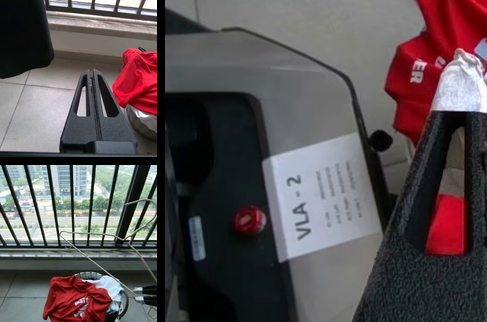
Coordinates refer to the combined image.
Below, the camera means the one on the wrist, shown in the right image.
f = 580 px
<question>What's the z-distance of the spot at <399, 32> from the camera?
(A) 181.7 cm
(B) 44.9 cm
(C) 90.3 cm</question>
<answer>C</answer>
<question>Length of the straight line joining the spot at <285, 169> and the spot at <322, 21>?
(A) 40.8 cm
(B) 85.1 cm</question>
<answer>A</answer>
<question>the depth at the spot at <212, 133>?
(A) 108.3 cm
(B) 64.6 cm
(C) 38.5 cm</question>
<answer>B</answer>
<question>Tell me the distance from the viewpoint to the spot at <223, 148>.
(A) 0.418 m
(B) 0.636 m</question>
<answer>B</answer>
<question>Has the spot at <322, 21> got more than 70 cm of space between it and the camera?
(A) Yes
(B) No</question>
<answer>A</answer>
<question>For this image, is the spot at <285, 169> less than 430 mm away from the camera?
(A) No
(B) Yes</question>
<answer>A</answer>
